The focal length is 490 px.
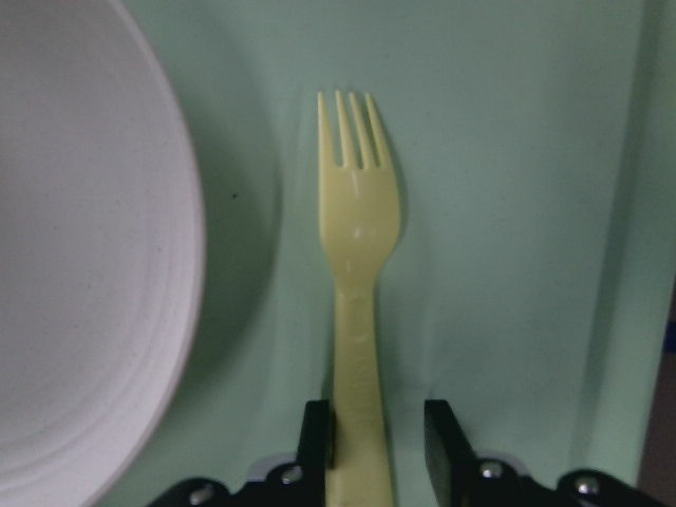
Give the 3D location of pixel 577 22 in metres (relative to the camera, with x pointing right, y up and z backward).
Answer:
(0.068, 0.066, -0.139)

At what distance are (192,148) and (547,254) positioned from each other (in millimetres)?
107

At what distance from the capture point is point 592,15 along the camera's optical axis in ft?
0.45

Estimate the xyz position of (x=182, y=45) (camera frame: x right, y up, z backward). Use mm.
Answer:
(-47, 63, -147)

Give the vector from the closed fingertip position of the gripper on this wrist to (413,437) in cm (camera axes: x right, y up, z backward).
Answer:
(1.1, 0.1, 0.8)

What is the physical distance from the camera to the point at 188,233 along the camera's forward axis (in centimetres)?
13.9

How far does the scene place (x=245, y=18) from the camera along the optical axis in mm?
146

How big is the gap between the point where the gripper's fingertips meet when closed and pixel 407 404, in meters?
0.02

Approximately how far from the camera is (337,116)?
5.73 inches

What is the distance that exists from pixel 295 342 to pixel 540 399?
0.08 meters

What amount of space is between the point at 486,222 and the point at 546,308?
0.03 meters

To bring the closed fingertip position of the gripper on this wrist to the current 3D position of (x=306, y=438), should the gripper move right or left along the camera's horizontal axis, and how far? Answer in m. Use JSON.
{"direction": "left", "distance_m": 0.021}

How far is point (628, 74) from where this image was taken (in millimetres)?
139

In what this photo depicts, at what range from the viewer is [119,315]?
0.15m

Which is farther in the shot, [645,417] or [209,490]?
[645,417]

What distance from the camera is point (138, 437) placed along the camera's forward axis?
14.0 cm

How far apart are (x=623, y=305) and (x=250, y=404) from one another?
11.6cm

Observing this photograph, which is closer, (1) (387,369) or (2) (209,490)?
(2) (209,490)

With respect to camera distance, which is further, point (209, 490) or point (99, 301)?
point (99, 301)

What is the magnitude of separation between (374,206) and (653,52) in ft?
0.29

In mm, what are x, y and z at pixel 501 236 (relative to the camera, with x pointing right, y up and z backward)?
(48, 6, -145)

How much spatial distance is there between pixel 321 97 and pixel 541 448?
0.12 m

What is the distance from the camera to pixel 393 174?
0.14m

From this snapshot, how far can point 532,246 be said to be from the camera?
0.475 feet
